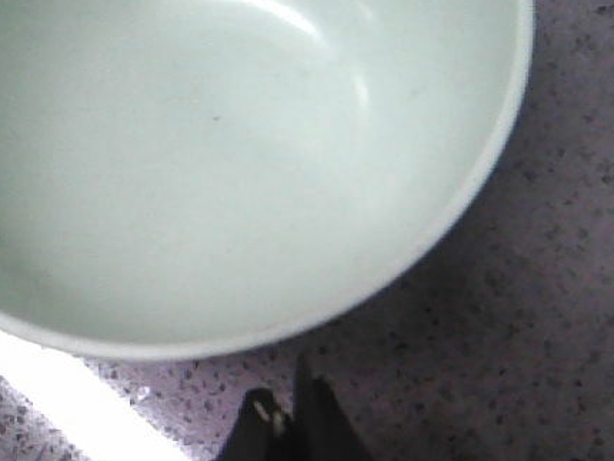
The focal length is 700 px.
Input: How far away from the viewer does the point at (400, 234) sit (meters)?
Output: 0.140 m
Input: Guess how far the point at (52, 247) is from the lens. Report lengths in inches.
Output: 6.5 in
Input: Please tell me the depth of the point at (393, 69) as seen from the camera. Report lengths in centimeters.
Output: 17.5 cm
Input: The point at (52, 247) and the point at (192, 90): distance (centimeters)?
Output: 5.6 cm
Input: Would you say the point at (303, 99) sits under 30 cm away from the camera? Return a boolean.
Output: true
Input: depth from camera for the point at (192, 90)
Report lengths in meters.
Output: 0.188 m
